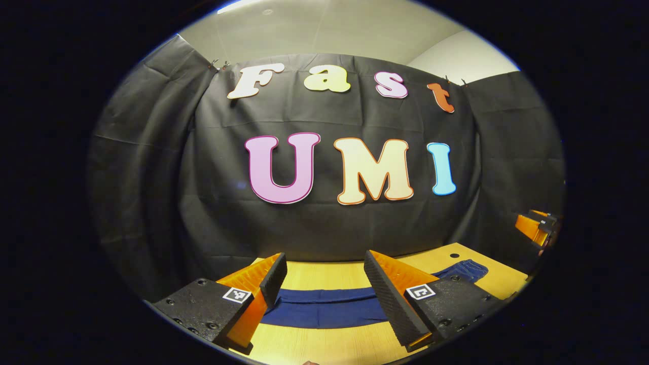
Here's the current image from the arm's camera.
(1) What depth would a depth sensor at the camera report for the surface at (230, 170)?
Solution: 0.59 m
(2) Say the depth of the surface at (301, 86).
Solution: 0.61 m
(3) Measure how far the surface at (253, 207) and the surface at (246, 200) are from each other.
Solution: 0.05 m
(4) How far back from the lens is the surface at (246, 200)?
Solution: 0.59 m
